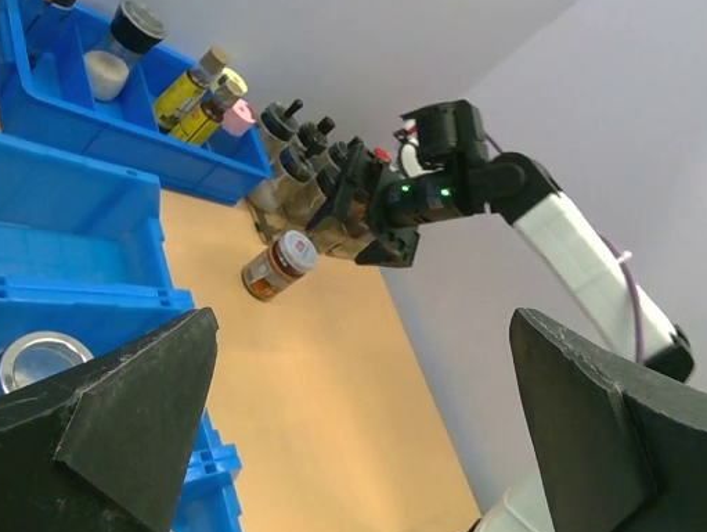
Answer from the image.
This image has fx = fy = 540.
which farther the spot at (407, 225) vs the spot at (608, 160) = The spot at (608, 160)
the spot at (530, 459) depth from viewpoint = 0.875m
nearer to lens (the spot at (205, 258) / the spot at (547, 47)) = The spot at (205, 258)
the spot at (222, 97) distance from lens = 0.722m
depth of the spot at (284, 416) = 0.688m
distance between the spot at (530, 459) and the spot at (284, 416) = 0.441m
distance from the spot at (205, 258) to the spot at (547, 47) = 0.731m
